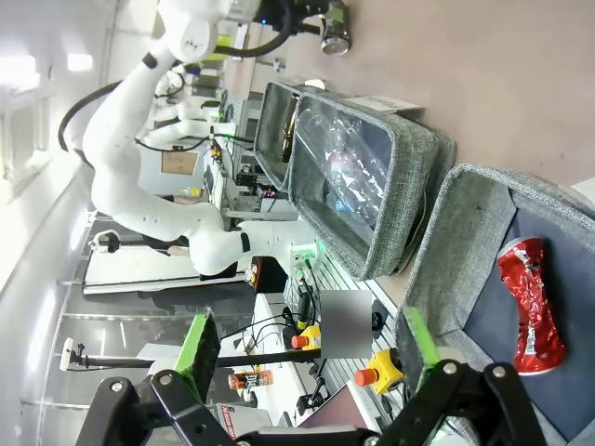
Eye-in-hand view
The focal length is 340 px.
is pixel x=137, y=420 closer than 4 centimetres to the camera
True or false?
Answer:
False
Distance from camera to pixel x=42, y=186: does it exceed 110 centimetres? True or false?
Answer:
True
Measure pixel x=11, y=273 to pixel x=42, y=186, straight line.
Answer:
107 centimetres
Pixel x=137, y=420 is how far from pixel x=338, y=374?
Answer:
90 centimetres
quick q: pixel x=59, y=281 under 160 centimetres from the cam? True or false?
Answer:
False
